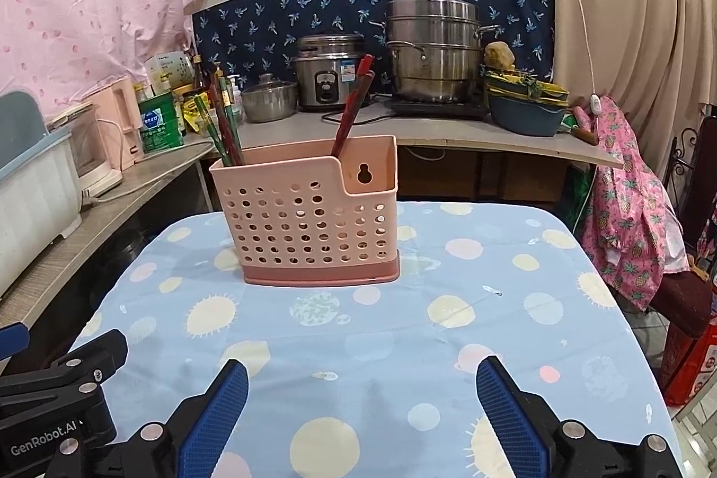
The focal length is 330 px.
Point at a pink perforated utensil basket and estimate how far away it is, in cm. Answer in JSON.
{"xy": [312, 218], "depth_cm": 31.9}
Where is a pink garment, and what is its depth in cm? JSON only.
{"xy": [624, 238], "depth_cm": 72.5}
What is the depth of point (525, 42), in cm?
84.7
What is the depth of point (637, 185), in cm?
69.4
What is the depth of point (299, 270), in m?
0.361
